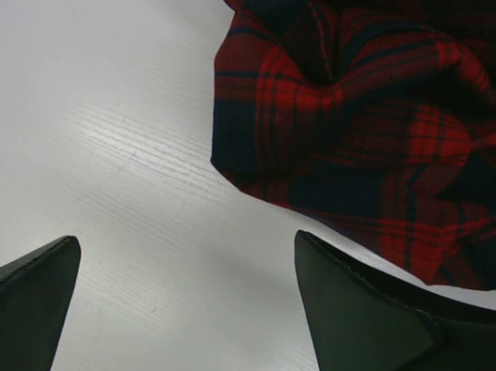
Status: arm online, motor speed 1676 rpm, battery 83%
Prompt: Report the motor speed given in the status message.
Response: 1676 rpm

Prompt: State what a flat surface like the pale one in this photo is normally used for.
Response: It is normally used for placing things on or working on.

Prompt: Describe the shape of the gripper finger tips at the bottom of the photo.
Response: Tapered, roughly triangular

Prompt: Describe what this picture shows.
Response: A crumpled red and dark plaid cloth lies on a pale, lightly grained surface, with two dark gripper fingers at the bottom of the view.

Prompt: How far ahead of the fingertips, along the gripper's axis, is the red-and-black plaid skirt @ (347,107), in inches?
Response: 1.6

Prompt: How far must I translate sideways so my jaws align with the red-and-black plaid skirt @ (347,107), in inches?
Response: 2.5 right

